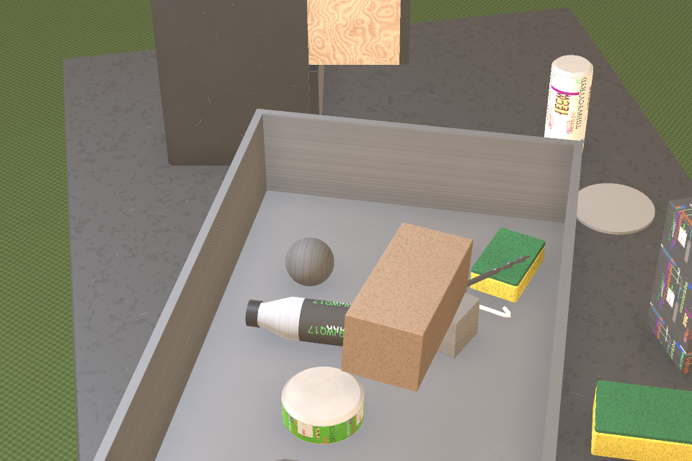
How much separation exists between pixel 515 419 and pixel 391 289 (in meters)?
0.192

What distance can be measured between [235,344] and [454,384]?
0.810ft

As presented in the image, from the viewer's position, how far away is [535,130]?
1.753m

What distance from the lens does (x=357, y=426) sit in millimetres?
1300

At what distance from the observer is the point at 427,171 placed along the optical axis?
1574mm

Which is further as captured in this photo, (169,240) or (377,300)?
(169,240)

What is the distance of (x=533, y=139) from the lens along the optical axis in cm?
152.0

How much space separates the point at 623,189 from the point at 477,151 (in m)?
0.222

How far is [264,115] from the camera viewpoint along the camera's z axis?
1571 mm

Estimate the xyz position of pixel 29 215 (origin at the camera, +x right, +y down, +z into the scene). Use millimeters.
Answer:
(-778, -36, 3130)

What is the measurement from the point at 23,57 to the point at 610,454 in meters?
2.843

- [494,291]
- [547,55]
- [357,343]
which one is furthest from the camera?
[547,55]

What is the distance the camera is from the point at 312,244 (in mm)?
1462

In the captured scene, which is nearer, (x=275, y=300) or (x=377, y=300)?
(x=377, y=300)

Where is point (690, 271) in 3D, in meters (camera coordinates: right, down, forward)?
(0.355, 0.042, 1.312)

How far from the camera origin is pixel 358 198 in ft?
5.317

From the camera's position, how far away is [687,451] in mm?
1255
